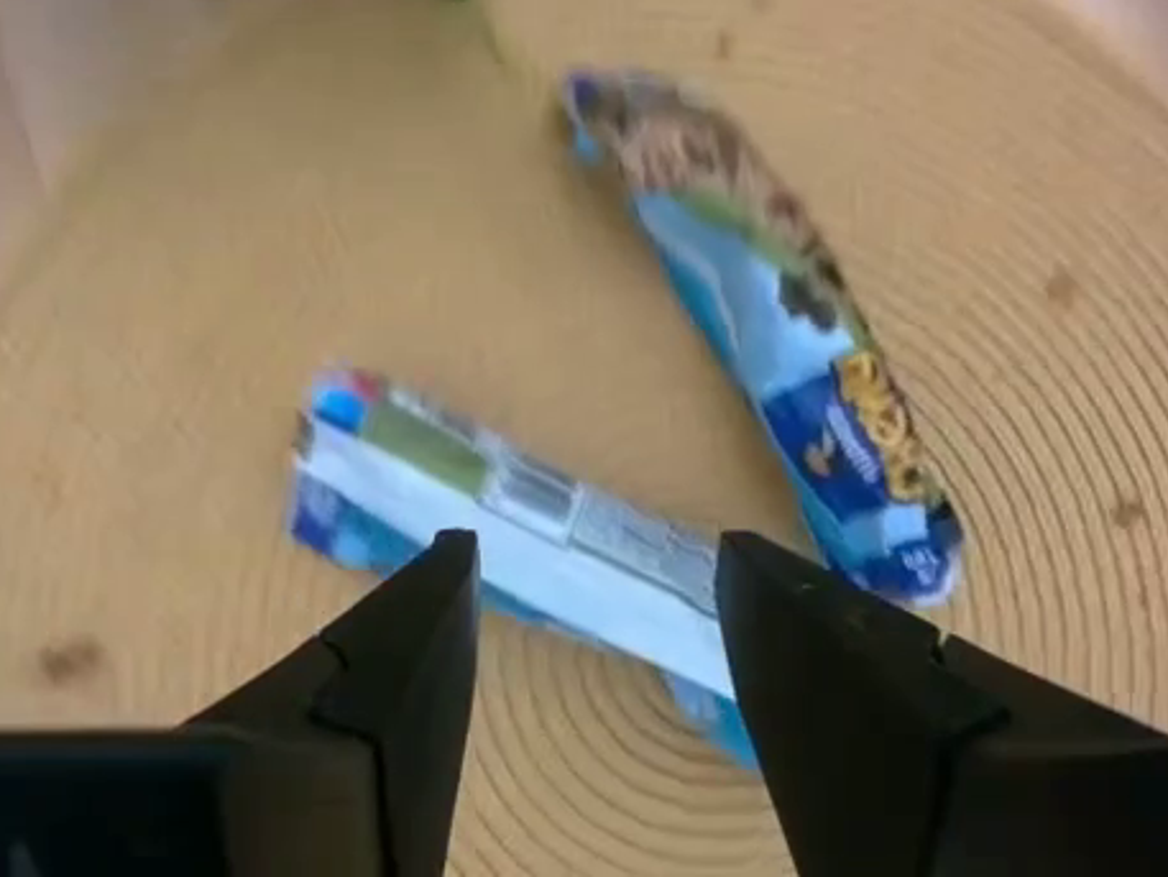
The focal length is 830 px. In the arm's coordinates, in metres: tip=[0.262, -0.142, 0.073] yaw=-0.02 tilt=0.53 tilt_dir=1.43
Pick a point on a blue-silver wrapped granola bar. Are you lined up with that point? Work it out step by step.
Blue-silver wrapped granola bar: pixel (543, 543)
Spot straight below the gripper: (553, 562)
Gap right in the image: about -0.002 m
Gap up in the image: about 0.004 m
Image right, in the arm's axes = (cos(yaw), sin(yaw)) = (cos(-0.02), sin(-0.02)) = (1.000, -0.020)
Image up, in the arm's axes = (-sin(yaw), cos(yaw)) = (0.020, 1.000)
Move = gap right * image right + gap up * image up = -0.002 * (1.000, -0.020) + 0.004 * (0.020, 1.000) = (-0.002, 0.004) m
Target = tip + move = (0.262, -0.142) + (-0.002, 0.004) = (0.260, -0.138) m
Length of the move = sqrt((-0.002)^2 + 0.004^2) = 0.004 m
Lined up (within 0.02 m)? 0.004 < 0.02, so yes
